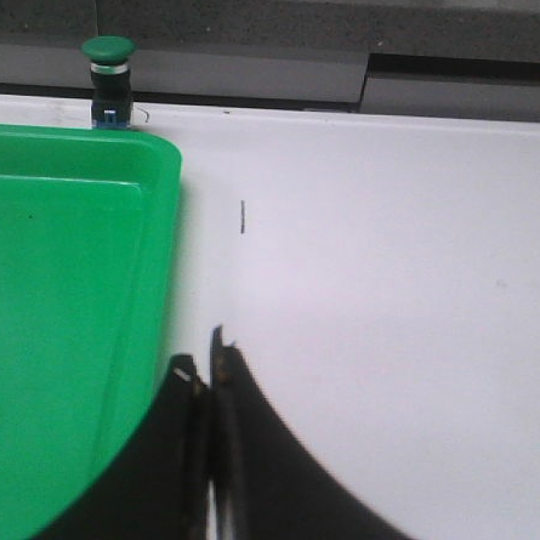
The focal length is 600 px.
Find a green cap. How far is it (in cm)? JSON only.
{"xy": [104, 49], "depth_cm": 42.0}
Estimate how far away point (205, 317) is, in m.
0.319
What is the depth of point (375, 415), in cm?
27.3
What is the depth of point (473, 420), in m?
0.273
